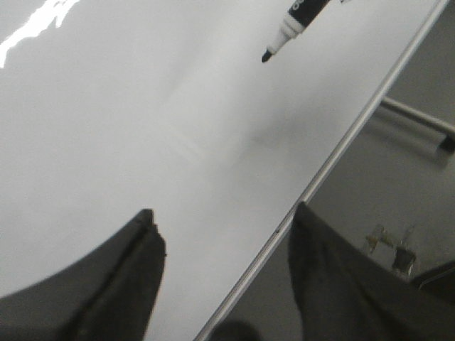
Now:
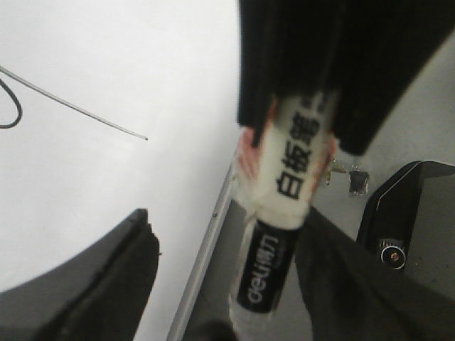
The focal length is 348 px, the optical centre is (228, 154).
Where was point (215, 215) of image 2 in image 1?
[277, 234]
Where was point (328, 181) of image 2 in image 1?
[372, 249]
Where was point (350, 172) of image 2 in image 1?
[397, 248]
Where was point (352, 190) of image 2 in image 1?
[395, 266]
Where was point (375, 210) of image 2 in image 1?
hidden
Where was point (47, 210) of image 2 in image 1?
[160, 179]
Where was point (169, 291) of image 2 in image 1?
[221, 285]
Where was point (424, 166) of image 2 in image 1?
out of view
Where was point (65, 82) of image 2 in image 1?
[205, 86]
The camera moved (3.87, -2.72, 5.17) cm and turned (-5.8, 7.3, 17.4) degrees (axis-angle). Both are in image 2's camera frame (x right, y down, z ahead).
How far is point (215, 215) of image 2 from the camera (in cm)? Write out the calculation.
Match in image 1: (277, 234)
Lens distortion: small
Without the rotation = (277, 234) rotated by (5.8, -7.3, -17.4) degrees = (248, 186)
Disparity in x = 248 − 215 = 33 px
Pixels from centre = 248 − 228 = 20 px
Depth = (focal length × move right − pixels from centre × move ahead) / disparity = (348 × 3.87 − 20 × 5.17) / 33 = (1346.76 − 103.4) / 33 = 1243.36 / 33 = 37.7 cm
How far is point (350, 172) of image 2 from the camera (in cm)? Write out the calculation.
Match in image 1: (397, 248)
Lens distortion: small
Without the rotation = (397, 248) rotated by (5.8, -7.3, -17.4) degrees = (357, 163)
Disparity in y = 163 − 172 = -9 px, too small to triangulate
Depth ≈ 111.0 cm
